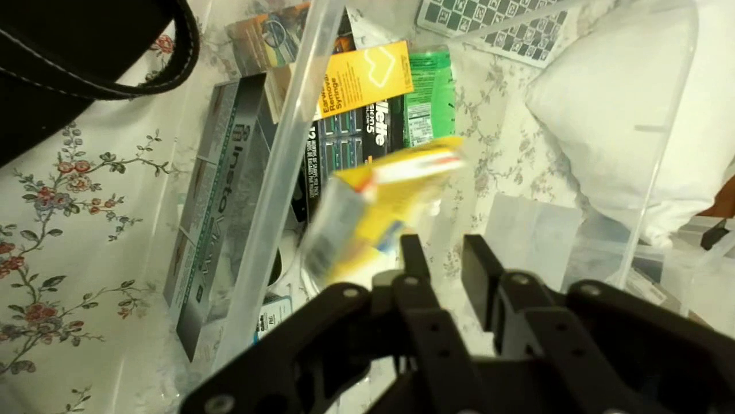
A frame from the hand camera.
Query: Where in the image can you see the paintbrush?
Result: Not in view
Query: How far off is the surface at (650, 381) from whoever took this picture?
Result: 4.3 inches
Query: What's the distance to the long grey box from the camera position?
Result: 8.9 inches
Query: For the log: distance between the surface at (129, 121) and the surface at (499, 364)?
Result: 13.9 inches
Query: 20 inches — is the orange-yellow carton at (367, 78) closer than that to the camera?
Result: Yes
